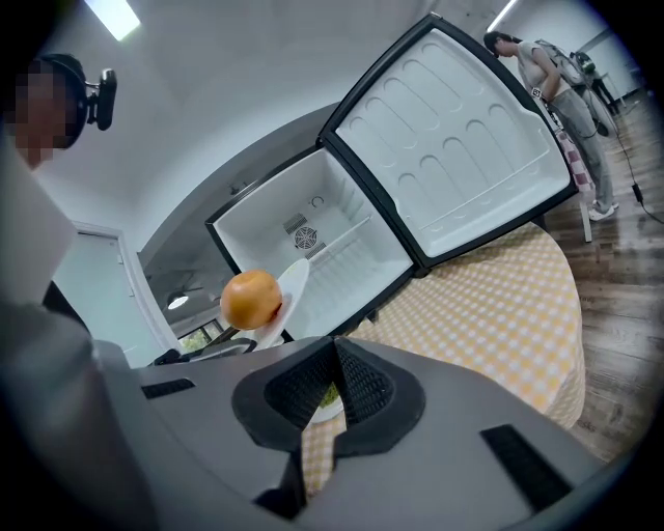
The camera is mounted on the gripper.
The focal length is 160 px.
<question>whether the spot at (451,219) is farther from the viewer than the food near (251,300)
Reply YES or NO.</question>
<answer>YES.</answer>
<question>how far away is the spot at (451,219) from the food near (251,300)
Use metres. Answer in a sentence.</question>
<answer>The vector from the food near (251,300) to the spot at (451,219) has a length of 0.387 m.</answer>
<question>distance camera the spot at (371,220)
Use metres. Answer in a sentence.</question>
<answer>Along the camera's viewing axis, the spot at (371,220) is 0.461 m out.</answer>
